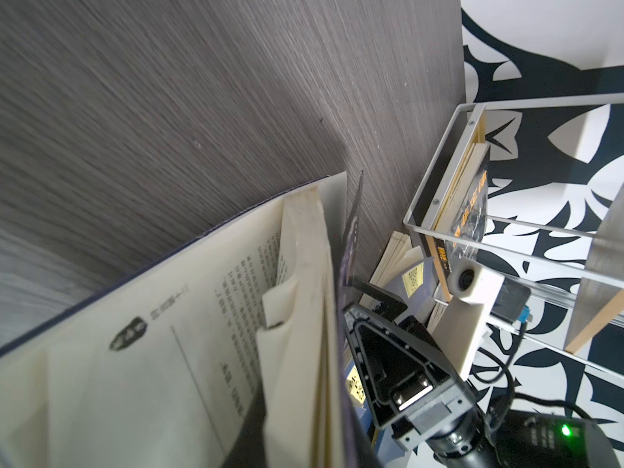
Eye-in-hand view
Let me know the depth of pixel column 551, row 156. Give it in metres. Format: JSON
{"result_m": 0.499}
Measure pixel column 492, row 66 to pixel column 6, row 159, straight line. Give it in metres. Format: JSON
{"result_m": 0.547}
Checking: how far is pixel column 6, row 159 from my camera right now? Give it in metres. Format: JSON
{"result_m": 0.087}
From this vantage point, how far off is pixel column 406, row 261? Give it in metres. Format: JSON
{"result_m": 0.319}
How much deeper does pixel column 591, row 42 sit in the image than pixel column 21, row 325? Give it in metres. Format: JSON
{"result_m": 0.238}
